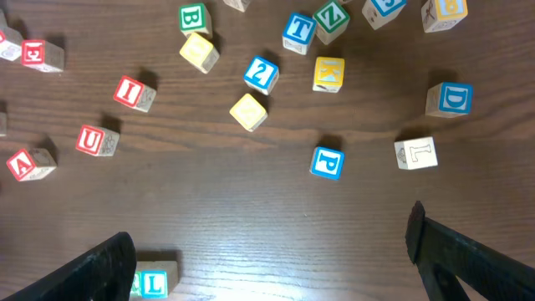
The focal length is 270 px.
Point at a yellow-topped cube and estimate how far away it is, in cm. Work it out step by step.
Position in the image: (329, 66)
Edges: (327, 91), (330, 58)
Span in the image = √((330 − 327)² + (91 − 58)²) = 33 px
Physical span ≈ 3.6 cm
Depth = focal length × physical span ÷ span in the image = 270 × 3.6 ÷ 33 = 29.5 cm
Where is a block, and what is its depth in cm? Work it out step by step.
Position in the image: (299, 30)
Edges: (285, 28), (312, 38)
Span in the image = √((312 − 285)² + (38 − 28)²) = 29 px
Physical span ≈ 3.2 cm
Depth = focal length × physical span ÷ span in the image = 270 × 3.2 ÷ 29 = 29.8 cm
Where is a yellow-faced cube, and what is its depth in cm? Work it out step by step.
Position in the image: (247, 111)
Edges: (238, 101), (260, 123)
Span in the image = √((260 − 238)² + (123 − 101)²) = 31 px
Physical span ≈ 3.4 cm
Depth = focal length × physical span ÷ span in the image = 270 × 3.4 ÷ 31 = 29.6 cm
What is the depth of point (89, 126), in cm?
31.8
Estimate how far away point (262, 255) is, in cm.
32.4
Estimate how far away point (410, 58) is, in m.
0.316
